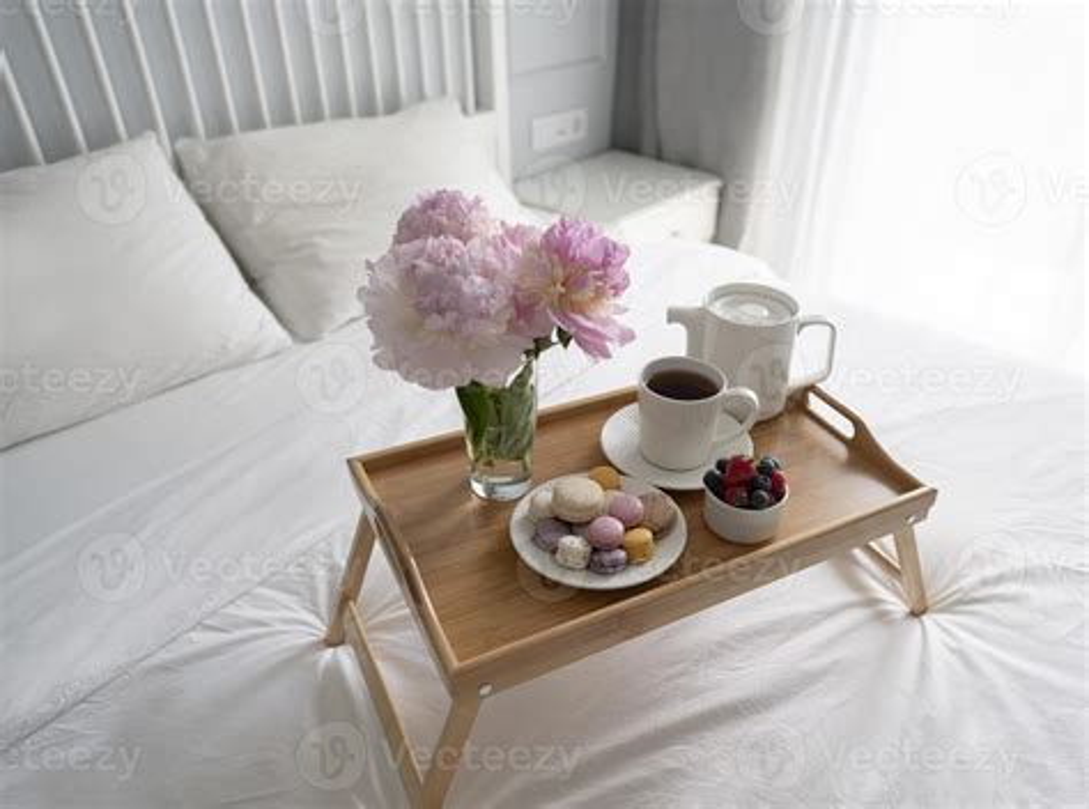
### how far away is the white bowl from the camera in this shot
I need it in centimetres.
~105.4cm

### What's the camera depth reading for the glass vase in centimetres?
~108.3cm

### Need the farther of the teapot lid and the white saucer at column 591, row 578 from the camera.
the teapot lid

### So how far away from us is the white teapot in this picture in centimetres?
~118.7cm

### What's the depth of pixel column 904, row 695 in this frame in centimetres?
~110.5cm

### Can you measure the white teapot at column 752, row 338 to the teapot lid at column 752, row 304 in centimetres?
~7.9cm

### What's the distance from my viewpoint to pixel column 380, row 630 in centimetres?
~119.6cm

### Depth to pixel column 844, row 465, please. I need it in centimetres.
~118.4cm

